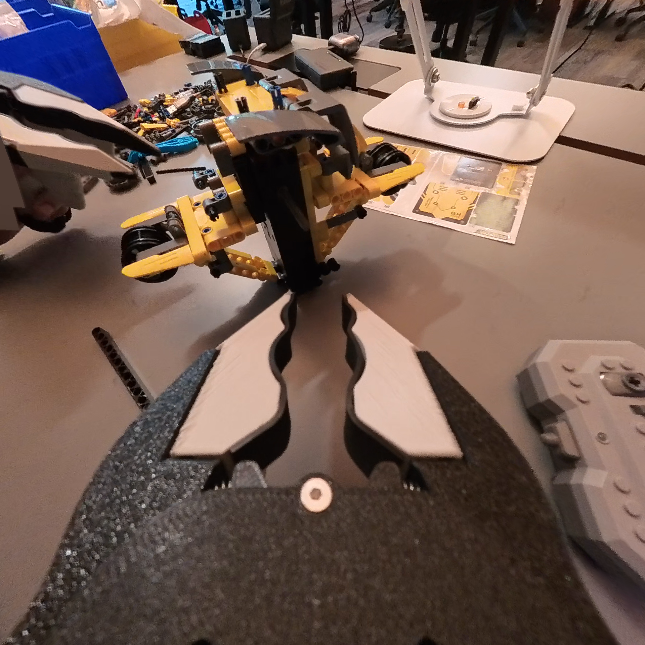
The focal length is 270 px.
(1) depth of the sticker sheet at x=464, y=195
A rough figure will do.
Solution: Approx. 11 inches
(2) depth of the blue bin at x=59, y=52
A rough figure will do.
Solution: Approx. 16 inches
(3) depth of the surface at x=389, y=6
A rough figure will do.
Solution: Approx. 127 inches
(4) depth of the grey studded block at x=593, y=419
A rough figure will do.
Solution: Approx. 5 inches
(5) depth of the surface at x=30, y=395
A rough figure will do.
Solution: Approx. 8 inches
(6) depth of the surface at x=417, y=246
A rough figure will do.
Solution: Approx. 9 inches
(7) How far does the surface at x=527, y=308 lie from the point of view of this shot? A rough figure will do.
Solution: Approx. 8 inches
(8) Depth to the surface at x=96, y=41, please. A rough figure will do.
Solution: Approx. 17 inches
